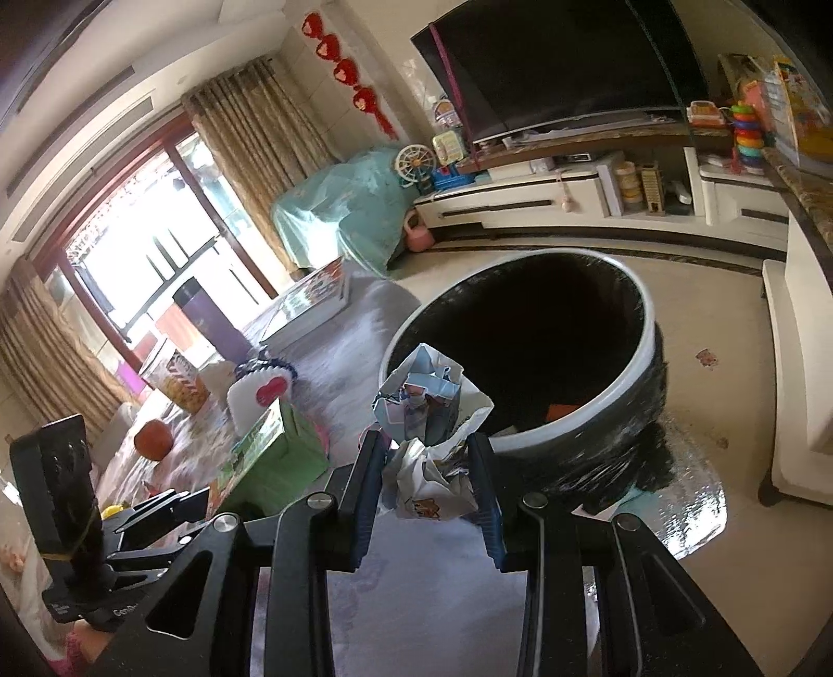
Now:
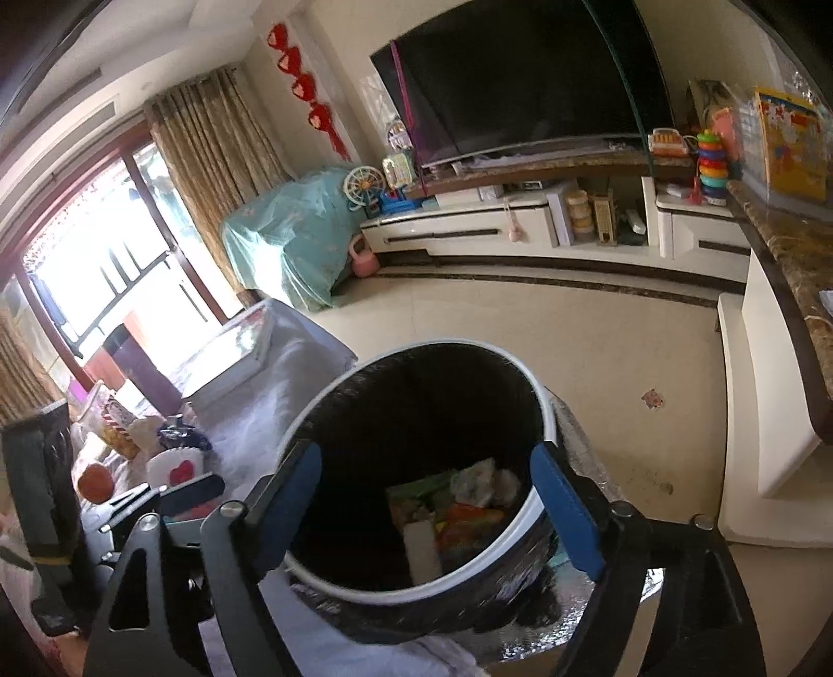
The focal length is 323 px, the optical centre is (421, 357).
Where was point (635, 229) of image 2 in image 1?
[682, 199]
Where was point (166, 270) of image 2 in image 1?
[215, 255]
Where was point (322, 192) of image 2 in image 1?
[374, 171]
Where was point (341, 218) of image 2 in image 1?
[394, 195]
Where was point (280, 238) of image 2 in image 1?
[335, 215]
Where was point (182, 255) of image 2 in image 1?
[233, 238]
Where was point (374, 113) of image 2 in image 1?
[419, 93]
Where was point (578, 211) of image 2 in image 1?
[626, 182]
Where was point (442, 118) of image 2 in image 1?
[488, 95]
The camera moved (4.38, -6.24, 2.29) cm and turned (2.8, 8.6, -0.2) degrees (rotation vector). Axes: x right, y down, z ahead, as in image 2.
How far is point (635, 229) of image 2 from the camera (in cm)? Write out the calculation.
In image 1: (682, 199)
Lens distortion: too large to triangulate
Depth by eye ≈ 86.7 cm
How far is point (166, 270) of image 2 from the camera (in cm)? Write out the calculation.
In image 1: (215, 255)
Lens distortion: too large to triangulate
Depth by eye ≈ 216.1 cm
